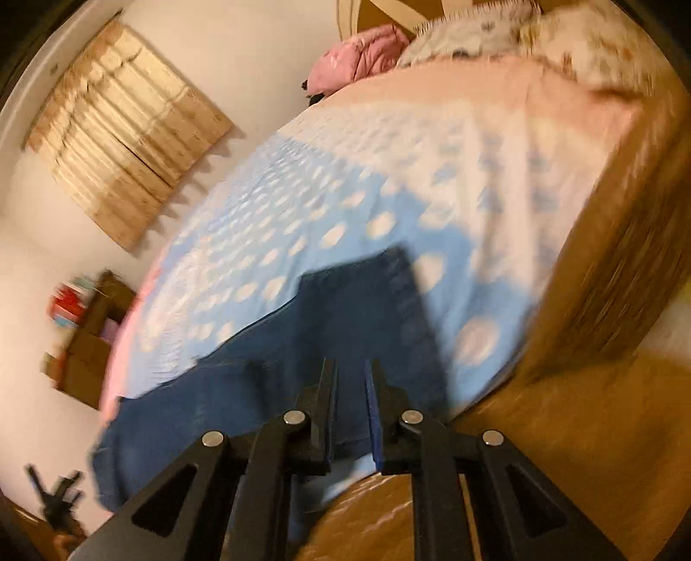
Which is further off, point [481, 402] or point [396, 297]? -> Point [396, 297]
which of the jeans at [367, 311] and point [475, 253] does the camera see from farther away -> The jeans at [367, 311]
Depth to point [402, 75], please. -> Approximately 59.1 centimeters
